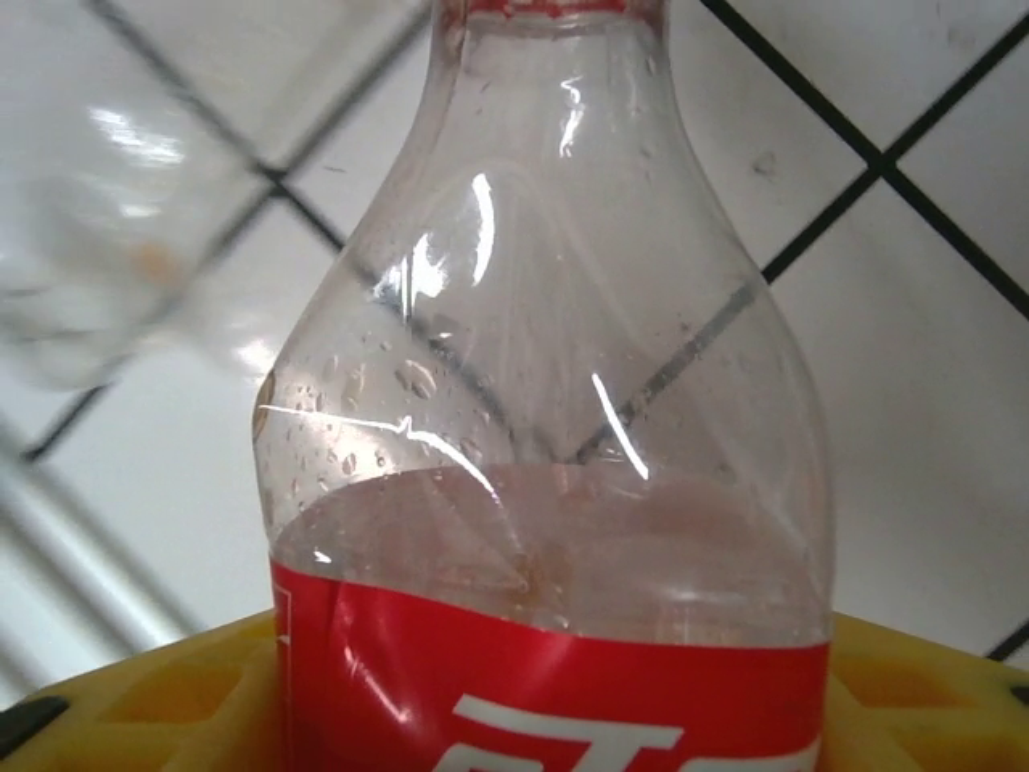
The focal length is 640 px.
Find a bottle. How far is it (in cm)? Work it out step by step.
Location: (541, 443)
Endpoints: (264, 386), (811, 386)
Span in the image = 811 - 264 = 547 px
Physical span ~ 13.0 cm
Depth = focal length * physical span / span in the image = 640 * 13.0 / 547 = 15.2 cm
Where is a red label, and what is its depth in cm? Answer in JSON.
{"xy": [402, 682], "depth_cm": 5.2}
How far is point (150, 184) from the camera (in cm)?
15.7
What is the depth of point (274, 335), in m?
0.156
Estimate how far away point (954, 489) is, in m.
0.143
